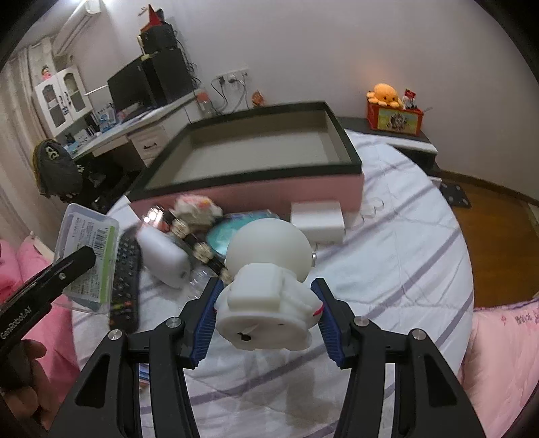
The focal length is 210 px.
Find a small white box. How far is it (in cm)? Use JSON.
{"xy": [320, 221], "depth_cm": 18.6}
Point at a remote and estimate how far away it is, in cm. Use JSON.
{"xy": [122, 315], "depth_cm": 16.5}
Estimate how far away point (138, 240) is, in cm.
17.5
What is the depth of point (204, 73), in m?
1.103
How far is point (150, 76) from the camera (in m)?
0.848
